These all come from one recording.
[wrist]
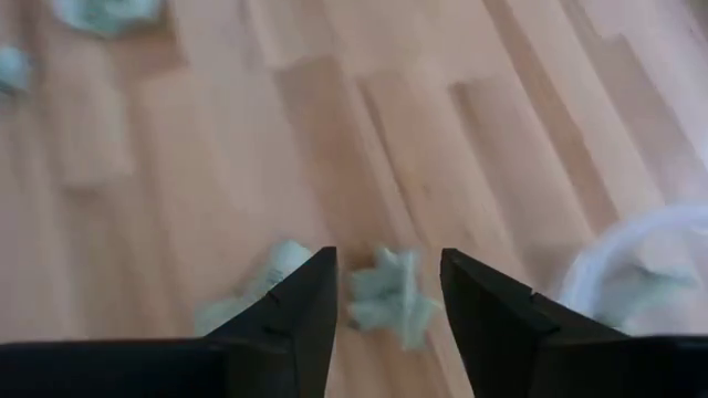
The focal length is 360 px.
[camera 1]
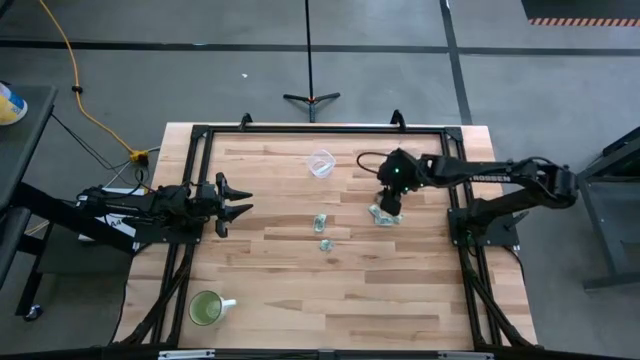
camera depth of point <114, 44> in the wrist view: 20 cm
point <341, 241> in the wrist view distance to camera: 18 cm
